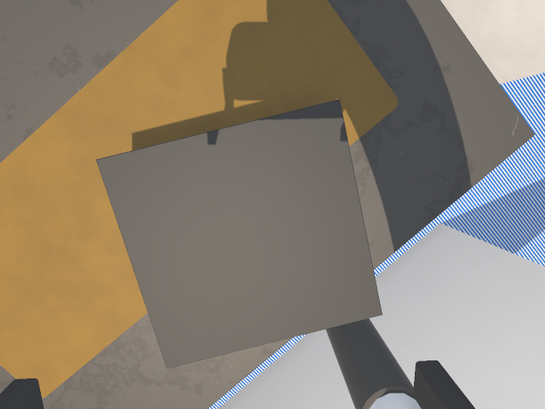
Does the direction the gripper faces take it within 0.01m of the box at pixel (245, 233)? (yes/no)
no
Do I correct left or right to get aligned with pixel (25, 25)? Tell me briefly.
The answer is left.
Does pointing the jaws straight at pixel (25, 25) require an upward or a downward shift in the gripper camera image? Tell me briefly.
It has to go up to point at pixel (25, 25).
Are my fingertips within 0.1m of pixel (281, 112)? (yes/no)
no
